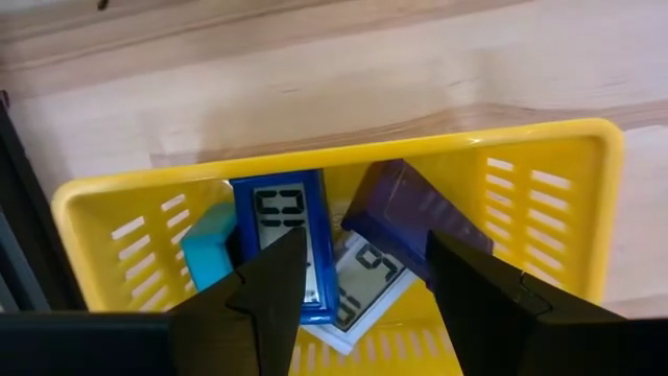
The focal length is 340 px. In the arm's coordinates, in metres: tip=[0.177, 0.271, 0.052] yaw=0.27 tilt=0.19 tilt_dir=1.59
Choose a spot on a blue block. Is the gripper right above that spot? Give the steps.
Blue block: at (203, 241)
Spot straight below the gripper: (364, 241)
Error right in the picture ≈ -0.056 m
Error up in the picture ≈ 0.001 m
Picture right, in the arm's axes = (cos(yaw), sin(yaw)) = (cos(0.27), sin(0.27)) = (0.964, 0.267)
Picture up, in the arm's axes = (-sin(yaw), cos(yaw)) = (-0.267, 0.964)
Move = error right · picture right + error up · picture up = -0.056 · (0.964, 0.267) + 0.001 · (-0.267, 0.964) = (-0.054, -0.014) m
Target = tip + move = (0.177, 0.271) + (-0.054, -0.014) = (0.123, 0.257) m
Distance to move = √((-0.054)² + (-0.014)²) = 0.056 m
Lined up (within 0.02 m)? 0.056 ≥ 0.02, so no
